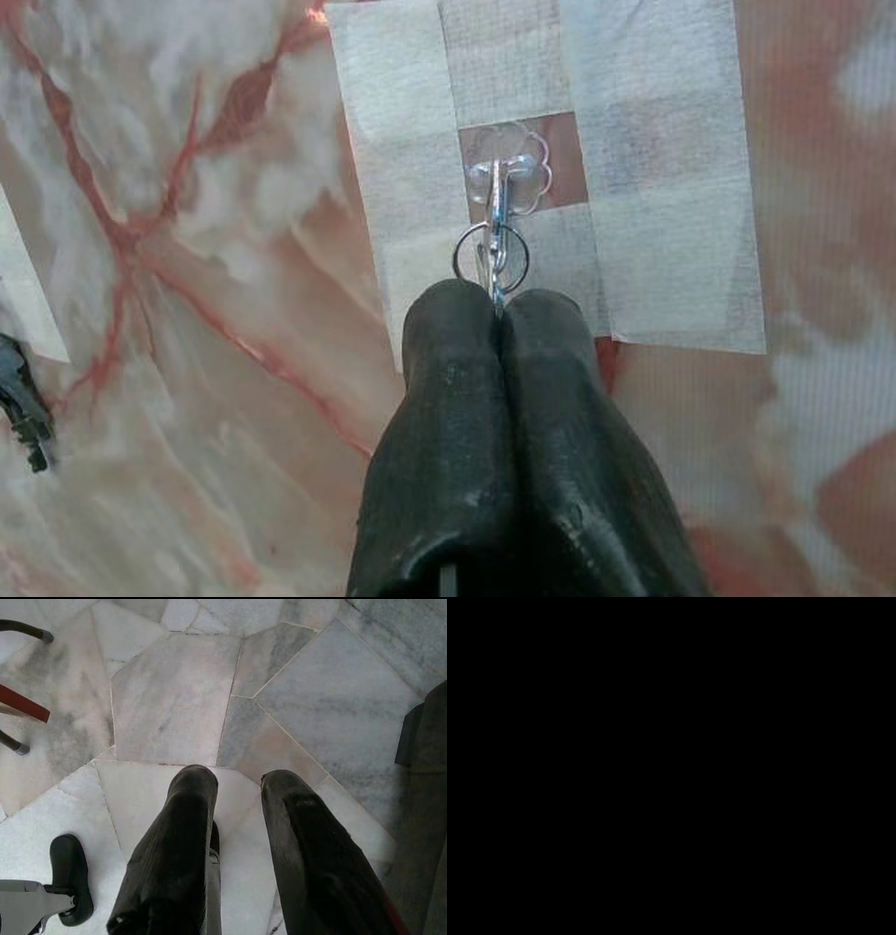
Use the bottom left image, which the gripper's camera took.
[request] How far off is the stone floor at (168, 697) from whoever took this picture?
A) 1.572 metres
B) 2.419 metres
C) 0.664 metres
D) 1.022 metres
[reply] C
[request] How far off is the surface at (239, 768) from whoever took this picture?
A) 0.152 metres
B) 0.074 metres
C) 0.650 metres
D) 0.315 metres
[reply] C
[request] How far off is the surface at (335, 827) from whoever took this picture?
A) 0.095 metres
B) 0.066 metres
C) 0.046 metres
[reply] B
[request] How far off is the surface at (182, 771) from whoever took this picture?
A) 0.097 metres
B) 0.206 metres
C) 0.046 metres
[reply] A
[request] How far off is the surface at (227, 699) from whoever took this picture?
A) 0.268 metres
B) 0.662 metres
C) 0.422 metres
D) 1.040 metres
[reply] B
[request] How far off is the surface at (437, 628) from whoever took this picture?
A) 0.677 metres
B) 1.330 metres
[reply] A
